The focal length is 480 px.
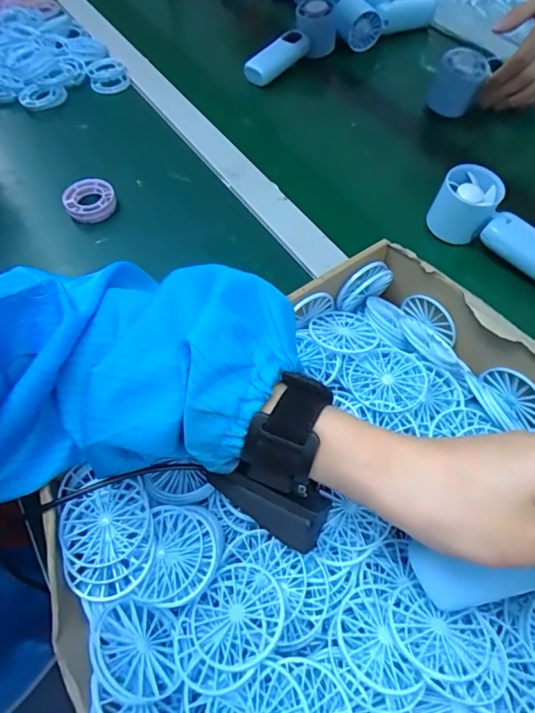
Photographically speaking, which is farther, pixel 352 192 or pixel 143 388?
pixel 352 192

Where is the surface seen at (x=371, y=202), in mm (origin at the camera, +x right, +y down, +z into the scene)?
(134, -198, 611)

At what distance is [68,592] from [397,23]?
0.806m

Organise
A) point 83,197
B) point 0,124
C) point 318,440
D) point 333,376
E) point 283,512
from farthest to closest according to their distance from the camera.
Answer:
point 0,124 > point 83,197 > point 333,376 > point 283,512 > point 318,440

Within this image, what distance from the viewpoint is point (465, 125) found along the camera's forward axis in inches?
23.06

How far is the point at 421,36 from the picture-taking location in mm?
734

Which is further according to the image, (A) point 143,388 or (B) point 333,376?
(B) point 333,376

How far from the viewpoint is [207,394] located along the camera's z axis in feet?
0.749

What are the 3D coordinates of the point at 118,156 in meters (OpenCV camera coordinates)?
(-0.169, -0.227, 0.533)

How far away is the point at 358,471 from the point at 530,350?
17.0cm

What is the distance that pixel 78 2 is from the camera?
685 mm

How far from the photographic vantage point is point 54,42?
0.637 metres

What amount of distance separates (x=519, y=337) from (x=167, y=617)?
10.84 inches

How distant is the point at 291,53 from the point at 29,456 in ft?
2.017

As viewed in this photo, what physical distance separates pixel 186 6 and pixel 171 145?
666 millimetres

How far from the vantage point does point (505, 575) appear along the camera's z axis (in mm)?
243

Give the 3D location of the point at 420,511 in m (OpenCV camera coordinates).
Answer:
(0.065, 0.066, 0.208)

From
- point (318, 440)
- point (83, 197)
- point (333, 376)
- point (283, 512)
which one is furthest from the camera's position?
point (83, 197)

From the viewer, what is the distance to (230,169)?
1.690 feet

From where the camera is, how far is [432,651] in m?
0.249

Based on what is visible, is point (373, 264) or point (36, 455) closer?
point (36, 455)

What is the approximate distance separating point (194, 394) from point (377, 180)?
47.4cm

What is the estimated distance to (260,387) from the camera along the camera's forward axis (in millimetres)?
237
